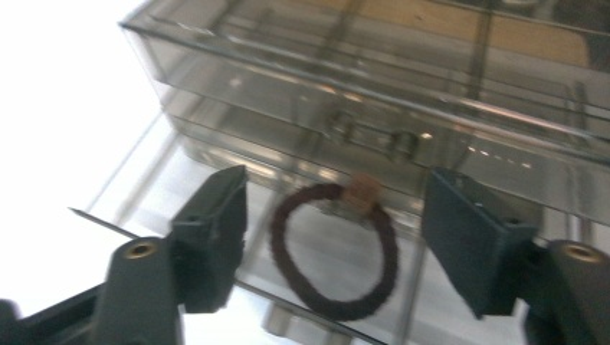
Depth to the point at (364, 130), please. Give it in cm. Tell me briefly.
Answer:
12.4 centimeters, roughly.
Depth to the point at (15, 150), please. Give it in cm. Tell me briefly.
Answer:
22.7 centimeters, roughly.
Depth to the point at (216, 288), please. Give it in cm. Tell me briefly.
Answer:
7.2 centimeters, roughly.
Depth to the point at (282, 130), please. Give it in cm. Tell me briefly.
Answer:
22.7 centimeters, roughly.
